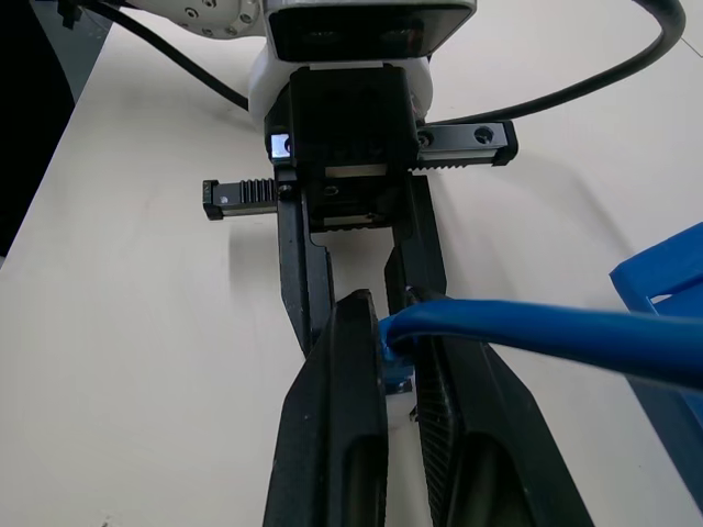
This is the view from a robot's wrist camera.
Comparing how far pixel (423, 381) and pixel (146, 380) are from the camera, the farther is pixel (146, 380).
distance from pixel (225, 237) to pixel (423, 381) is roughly 5 inches
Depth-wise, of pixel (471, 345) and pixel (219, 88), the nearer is pixel (471, 345).
